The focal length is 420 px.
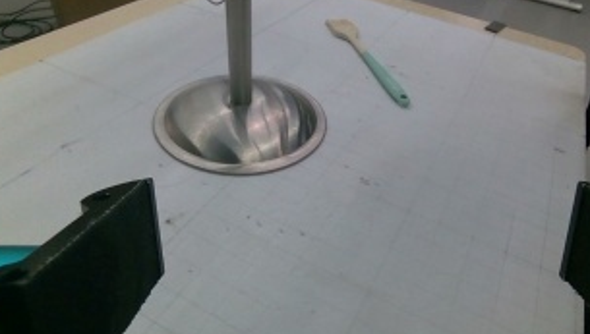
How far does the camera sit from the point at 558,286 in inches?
10.25

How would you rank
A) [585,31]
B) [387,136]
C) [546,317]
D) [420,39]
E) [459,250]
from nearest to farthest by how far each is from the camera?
[546,317]
[459,250]
[387,136]
[420,39]
[585,31]

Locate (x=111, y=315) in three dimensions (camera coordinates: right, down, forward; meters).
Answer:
(-0.032, 0.026, 0.074)

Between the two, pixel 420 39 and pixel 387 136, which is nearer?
pixel 387 136

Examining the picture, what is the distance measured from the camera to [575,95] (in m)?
0.460

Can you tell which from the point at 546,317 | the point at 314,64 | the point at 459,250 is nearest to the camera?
the point at 546,317

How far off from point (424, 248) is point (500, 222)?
6.9 cm

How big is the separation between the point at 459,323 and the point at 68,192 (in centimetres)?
26.8

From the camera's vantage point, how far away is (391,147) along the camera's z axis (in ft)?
1.180

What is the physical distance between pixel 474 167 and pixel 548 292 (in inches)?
4.81

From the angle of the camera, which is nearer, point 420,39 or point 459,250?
point 459,250

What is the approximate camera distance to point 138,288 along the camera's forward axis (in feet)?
0.274

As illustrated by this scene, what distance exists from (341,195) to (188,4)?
0.384 metres

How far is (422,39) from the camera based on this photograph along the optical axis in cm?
54.0

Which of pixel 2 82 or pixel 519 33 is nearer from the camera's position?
pixel 2 82

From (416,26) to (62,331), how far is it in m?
0.591

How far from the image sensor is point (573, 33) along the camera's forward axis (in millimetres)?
2476

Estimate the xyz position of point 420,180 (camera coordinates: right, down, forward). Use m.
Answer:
(0.101, 0.011, 0.331)

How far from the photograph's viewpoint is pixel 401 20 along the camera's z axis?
58.3 centimetres

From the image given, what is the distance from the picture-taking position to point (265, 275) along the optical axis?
0.256 m

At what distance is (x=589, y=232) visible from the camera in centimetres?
8.0

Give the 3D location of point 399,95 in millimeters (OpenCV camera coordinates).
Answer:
(105, -72, 416)

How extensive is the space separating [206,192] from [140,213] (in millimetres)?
223
